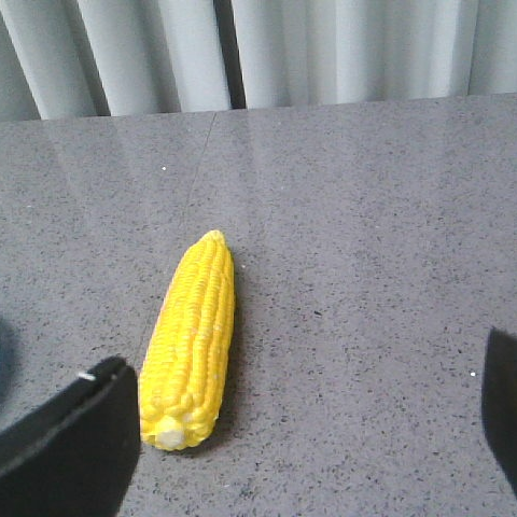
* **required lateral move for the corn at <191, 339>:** left
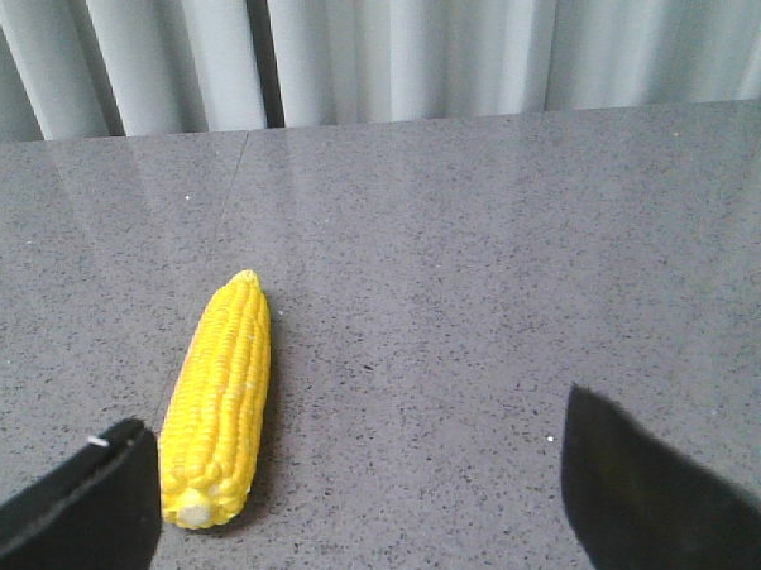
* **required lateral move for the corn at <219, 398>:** left
